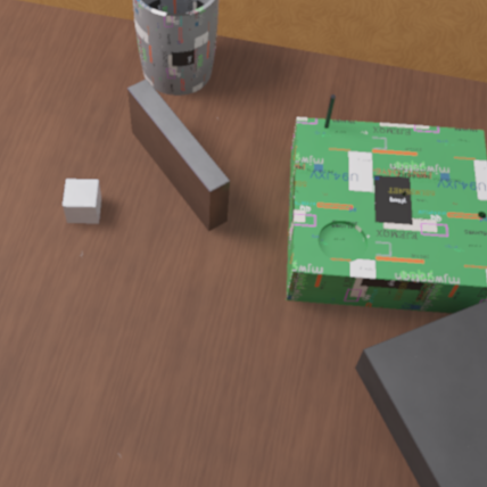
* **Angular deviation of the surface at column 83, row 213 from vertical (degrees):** 0 deg
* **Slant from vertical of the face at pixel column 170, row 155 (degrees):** 0 deg
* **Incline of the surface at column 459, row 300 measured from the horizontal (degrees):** 90 deg
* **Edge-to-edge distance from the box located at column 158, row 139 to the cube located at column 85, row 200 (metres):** 0.07 m
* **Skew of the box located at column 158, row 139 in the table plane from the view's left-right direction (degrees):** 55 deg
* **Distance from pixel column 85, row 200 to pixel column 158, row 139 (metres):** 0.10 m
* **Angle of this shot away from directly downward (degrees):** 31 deg
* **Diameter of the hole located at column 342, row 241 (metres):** 0.05 m
